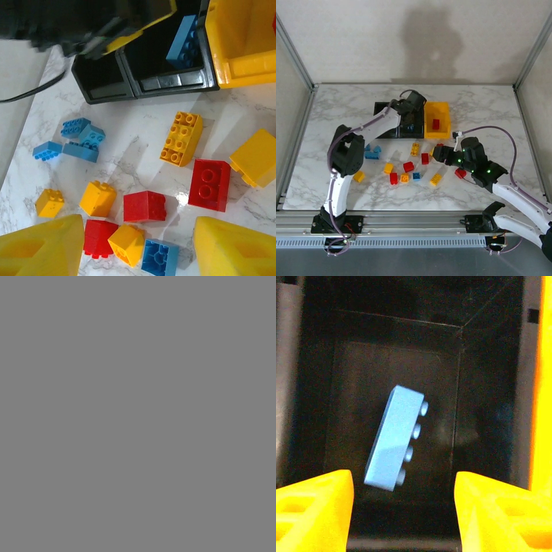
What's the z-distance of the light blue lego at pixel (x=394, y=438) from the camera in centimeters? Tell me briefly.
Roughly 14.1 cm.
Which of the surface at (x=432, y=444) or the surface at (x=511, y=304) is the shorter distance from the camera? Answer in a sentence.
Pretty sure it's the surface at (x=511, y=304).
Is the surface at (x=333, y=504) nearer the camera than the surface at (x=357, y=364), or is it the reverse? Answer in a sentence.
The closer one is the surface at (x=333, y=504).
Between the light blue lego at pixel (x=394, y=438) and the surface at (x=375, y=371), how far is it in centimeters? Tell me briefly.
Straight line: 6.0 cm.
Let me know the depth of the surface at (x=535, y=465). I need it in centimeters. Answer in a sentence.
It's 10.9 cm away.
